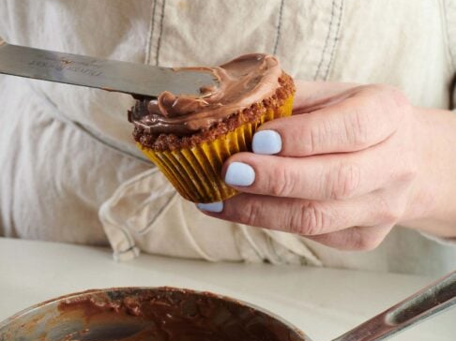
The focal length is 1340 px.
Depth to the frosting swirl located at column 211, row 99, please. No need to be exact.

Roughly 22 inches from the viewpoint.

